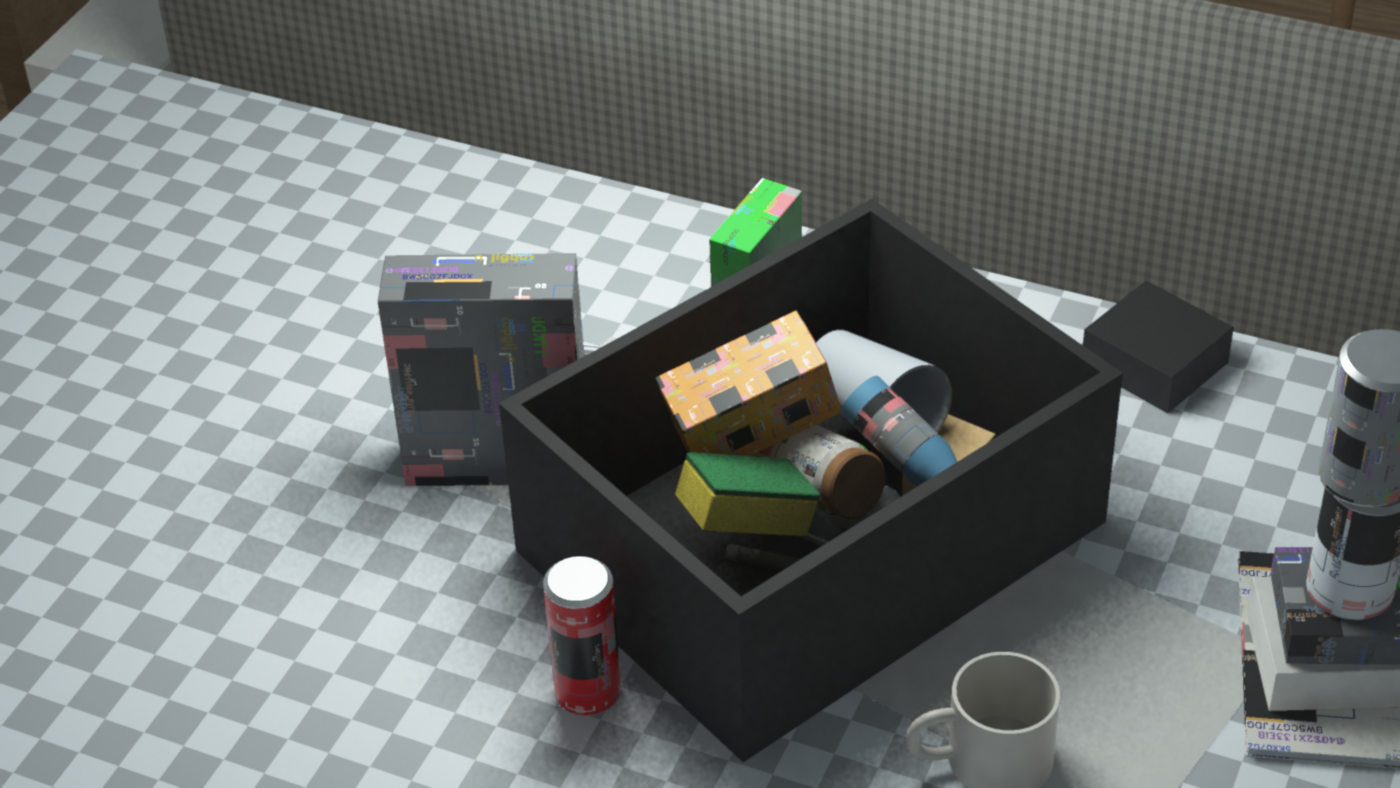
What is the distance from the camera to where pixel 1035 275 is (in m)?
2.578

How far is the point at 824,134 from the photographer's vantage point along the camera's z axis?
2571 millimetres

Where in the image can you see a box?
[471, 352]

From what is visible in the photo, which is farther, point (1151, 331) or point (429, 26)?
point (429, 26)

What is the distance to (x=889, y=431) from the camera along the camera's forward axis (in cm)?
202.5

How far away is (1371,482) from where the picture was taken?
5.976 feet

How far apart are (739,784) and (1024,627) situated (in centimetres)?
28.0

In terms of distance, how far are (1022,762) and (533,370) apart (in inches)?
20.57

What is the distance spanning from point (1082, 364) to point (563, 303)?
16.64 inches

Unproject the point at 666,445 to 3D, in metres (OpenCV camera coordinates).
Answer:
(-0.029, 0.044, 2.166)

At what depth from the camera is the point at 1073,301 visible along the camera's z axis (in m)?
2.343

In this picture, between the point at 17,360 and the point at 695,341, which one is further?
the point at 17,360

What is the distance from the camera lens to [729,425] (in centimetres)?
201.3

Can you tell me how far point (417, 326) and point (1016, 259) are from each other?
0.760 m

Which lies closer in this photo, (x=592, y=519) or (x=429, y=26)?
(x=592, y=519)

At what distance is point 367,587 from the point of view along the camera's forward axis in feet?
6.893

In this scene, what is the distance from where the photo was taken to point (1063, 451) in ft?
6.630

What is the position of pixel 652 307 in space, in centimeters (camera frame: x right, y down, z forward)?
(-4.4, -8.1, 235.4)

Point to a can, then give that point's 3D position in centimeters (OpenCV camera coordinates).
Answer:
[1355, 558], at (48.9, 12.3, 187.7)
